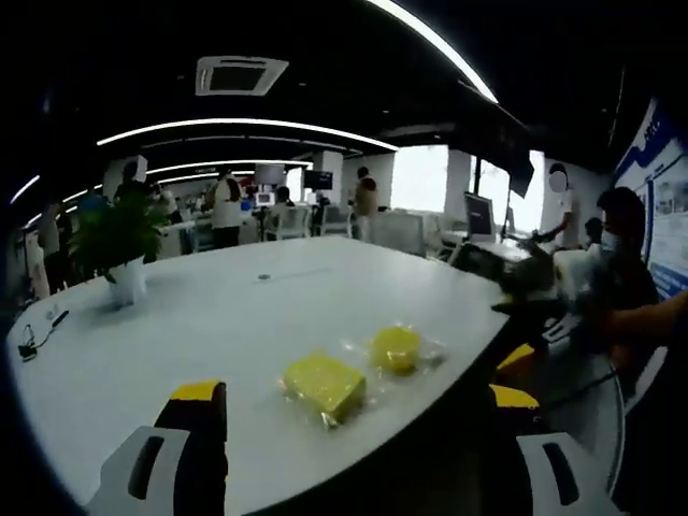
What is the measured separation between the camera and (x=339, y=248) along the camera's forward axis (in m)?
1.109

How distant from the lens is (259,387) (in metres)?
0.275

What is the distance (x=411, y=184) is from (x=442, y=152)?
112.1cm

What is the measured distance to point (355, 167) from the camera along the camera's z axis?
5954 mm

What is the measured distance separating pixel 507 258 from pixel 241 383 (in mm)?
941

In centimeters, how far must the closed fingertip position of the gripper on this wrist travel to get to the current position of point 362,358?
24.8

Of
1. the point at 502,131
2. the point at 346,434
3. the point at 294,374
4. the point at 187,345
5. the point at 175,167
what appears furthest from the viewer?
the point at 175,167

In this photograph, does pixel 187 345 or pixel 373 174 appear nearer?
pixel 187 345

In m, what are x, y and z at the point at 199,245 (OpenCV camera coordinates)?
(-2.143, -0.489, 2.572)

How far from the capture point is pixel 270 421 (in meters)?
0.224

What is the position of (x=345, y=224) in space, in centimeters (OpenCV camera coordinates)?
(-14.8, -86.5, 338.7)

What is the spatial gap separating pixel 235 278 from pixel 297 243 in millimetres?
586

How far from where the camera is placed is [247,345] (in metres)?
0.360

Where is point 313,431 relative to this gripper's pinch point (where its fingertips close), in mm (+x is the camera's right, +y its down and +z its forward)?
(-46, 124, 96)

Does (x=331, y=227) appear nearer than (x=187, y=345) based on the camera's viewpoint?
No

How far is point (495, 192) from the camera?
3.627m

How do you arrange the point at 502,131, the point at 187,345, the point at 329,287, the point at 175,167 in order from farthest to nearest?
1. the point at 175,167
2. the point at 502,131
3. the point at 329,287
4. the point at 187,345

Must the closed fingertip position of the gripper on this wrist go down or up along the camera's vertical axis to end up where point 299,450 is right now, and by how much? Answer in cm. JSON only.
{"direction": "down", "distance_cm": 13.4}

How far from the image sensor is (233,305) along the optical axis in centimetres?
49.0

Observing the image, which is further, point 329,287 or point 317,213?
point 317,213

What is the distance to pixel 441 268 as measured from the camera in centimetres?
90.4

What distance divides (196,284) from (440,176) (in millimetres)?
5075

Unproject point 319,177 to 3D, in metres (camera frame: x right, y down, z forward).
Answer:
(-0.597, -1.733, 3.516)

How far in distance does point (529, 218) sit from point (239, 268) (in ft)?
14.786

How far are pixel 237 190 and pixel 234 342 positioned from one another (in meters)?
2.525

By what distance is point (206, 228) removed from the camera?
252.5cm

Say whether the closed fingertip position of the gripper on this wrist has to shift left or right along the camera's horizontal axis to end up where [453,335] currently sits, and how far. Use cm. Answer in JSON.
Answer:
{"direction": "right", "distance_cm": 20.3}
